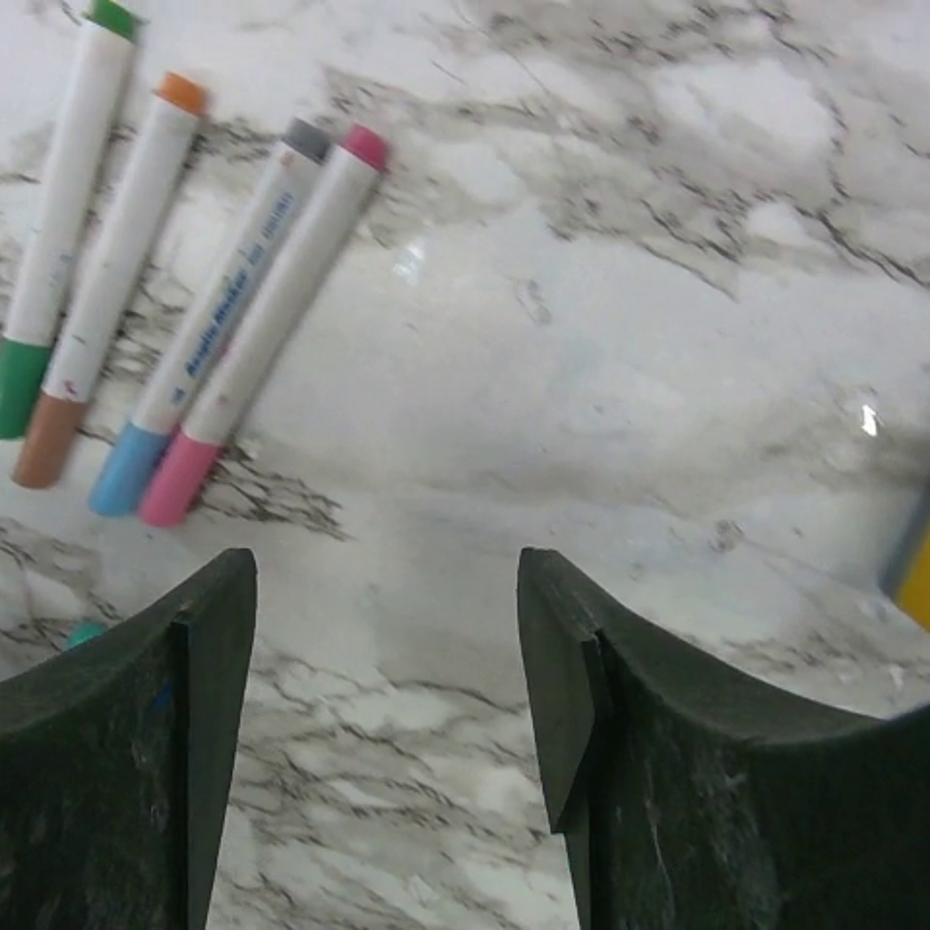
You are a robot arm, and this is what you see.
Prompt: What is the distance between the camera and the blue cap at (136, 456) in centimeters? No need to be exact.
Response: 22 centimetres

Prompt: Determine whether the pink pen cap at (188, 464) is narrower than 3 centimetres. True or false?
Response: True

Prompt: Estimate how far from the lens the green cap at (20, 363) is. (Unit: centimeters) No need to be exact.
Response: 22 centimetres

